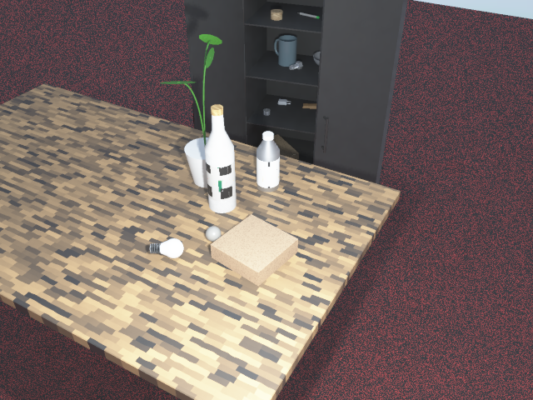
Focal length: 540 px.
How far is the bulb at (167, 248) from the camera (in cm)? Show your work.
Physical size ≈ 8.0 cm
Edge pixels: (150, 248), (182, 248)
Apparent size = 182 − 150 = 32 px
Distance from the camera = focal length × physical size ÷ apparent size = 540 × 8.0 ÷ 32 = 135.0 cm
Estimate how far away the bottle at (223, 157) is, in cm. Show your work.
Physical size ≈ 7.3 cm
Edge pixels: (206, 159), (234, 157)
Apparent size = √((234 − 206)² + (159 − 157)²) = 28 px
Distance from the camera = focal length × physical size ÷ apparent size = 540 × 7.3 ÷ 28 = 140.8 cm
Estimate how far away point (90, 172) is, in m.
1.633
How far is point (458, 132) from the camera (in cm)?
325.1
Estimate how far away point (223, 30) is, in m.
2.082
